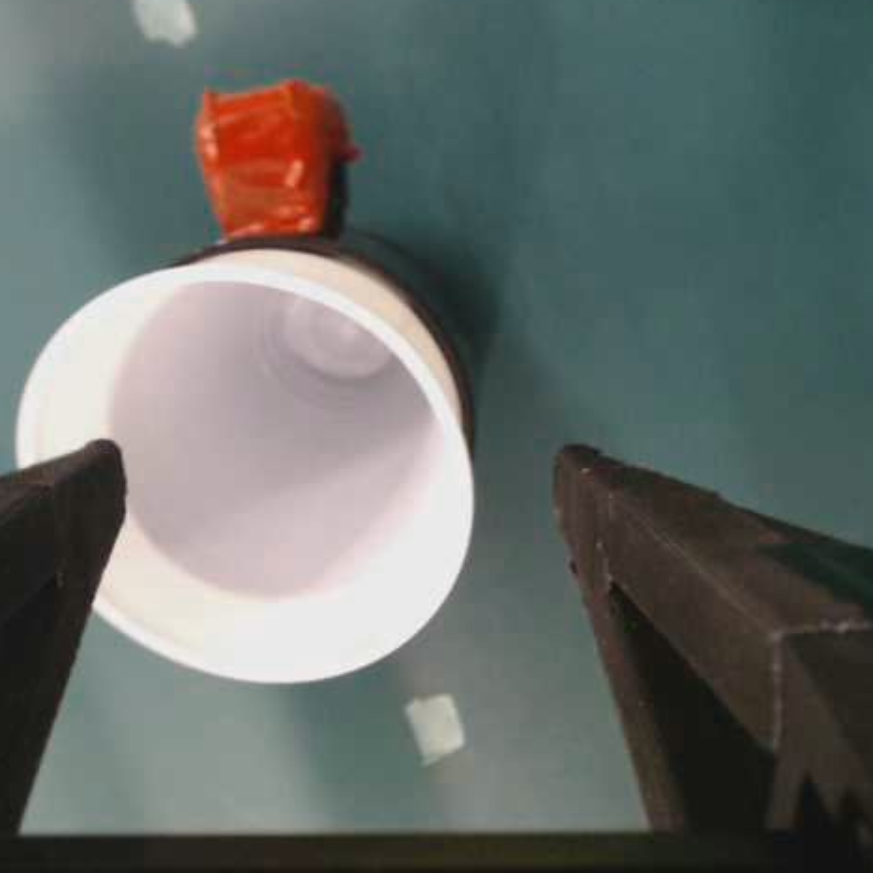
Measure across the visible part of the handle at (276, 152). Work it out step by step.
Actual span ≈ 2.7 cm
Endpoints: (276, 85), (276, 236)
Span in pixels = 236 - 85 = 151 px
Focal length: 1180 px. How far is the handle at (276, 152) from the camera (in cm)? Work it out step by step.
Depth = focal length · actual span / span in pixels = 1180 · 2.7 / 151 = 21.1 cm
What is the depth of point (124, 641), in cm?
30.5
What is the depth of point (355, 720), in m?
0.304
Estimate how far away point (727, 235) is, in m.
0.265
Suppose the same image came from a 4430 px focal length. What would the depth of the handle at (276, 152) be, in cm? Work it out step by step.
Depth = focal length · actual span / span in pixels = 4430 · 2.7 / 151 = 79.2 cm
